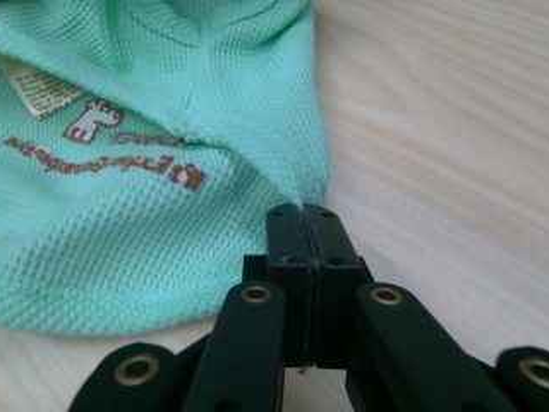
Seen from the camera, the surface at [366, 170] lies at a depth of 138 mm.
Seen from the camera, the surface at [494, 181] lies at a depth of 133 mm.
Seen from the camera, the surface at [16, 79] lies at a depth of 132 mm.
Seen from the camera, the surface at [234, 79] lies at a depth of 143 mm.
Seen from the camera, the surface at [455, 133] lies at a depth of 143 mm.
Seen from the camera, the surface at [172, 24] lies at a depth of 154 mm.
